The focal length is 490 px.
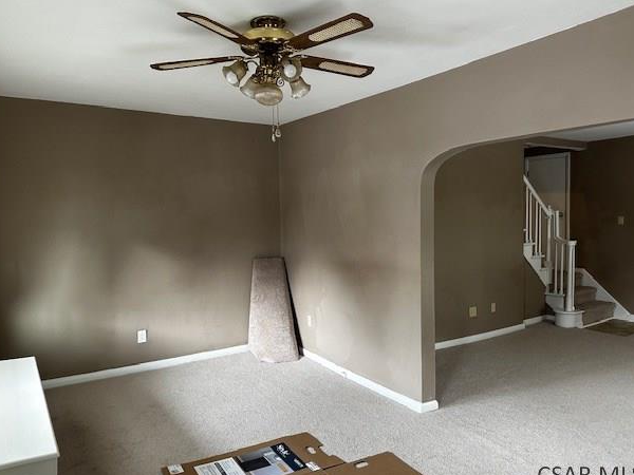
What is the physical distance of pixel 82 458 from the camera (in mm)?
2955

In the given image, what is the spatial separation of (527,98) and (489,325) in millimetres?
3488

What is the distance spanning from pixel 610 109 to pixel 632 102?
3.9 inches

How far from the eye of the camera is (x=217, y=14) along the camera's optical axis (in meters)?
2.29

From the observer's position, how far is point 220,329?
4.95 m

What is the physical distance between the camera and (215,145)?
15.8 ft

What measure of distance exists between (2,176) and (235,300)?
7.64 feet

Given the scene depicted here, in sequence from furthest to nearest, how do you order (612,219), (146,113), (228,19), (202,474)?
(612,219) > (146,113) > (228,19) > (202,474)

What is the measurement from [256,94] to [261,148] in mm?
2887

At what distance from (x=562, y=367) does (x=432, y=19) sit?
352 centimetres

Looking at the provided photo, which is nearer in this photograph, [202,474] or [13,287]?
[202,474]

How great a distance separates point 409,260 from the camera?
143 inches

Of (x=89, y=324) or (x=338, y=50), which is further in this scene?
(x=89, y=324)

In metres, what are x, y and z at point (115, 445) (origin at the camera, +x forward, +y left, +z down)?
(3.11, 1.28, 1.33)

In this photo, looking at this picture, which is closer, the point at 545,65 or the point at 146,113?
the point at 545,65

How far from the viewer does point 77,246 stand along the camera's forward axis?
418 cm

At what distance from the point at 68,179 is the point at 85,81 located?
3.41 ft

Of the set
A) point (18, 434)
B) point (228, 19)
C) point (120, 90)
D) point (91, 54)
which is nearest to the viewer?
point (18, 434)

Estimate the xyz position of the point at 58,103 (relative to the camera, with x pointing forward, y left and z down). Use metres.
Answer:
(4.04, 2.15, -1.11)

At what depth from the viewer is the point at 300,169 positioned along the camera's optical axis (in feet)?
16.0

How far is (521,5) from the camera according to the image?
2.24 m

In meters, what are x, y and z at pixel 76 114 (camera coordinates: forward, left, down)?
(4.12, 2.04, -1.04)

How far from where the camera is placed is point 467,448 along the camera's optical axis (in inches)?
120
